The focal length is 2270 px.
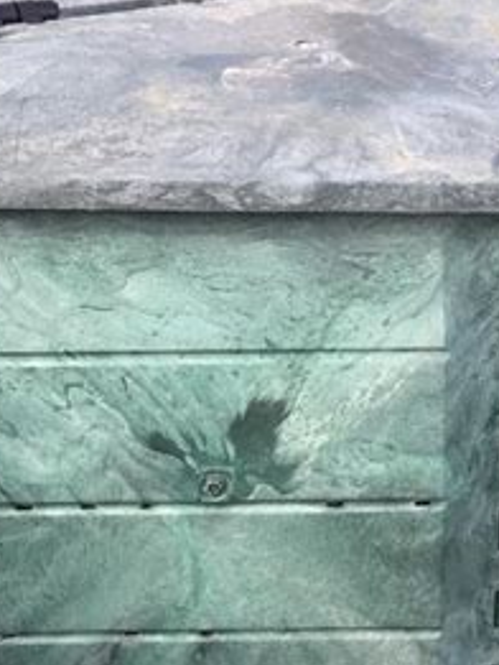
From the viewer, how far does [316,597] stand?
7.87ft

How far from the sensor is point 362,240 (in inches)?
91.0

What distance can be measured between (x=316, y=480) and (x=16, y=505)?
31 centimetres

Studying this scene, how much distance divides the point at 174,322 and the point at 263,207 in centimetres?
15

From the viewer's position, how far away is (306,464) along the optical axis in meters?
2.36

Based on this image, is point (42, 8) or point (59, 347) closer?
point (59, 347)

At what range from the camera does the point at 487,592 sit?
2.49 metres

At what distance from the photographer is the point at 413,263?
7.62 ft

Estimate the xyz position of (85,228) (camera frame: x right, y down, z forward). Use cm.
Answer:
(-16, -10, 228)

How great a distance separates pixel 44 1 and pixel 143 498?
69 centimetres

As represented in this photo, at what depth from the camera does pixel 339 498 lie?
2.37 meters

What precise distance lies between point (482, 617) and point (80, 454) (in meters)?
0.50

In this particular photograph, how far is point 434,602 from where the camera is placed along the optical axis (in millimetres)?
2425

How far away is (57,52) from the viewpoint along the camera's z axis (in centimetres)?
258

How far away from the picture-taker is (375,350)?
233 cm

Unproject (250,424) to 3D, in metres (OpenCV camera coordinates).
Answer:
(0.00, 0.09, 2.33)

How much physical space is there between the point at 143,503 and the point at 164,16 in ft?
2.27

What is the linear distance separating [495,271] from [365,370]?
169 mm

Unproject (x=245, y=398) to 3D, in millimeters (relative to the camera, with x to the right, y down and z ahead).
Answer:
(-4, 68, 2328)
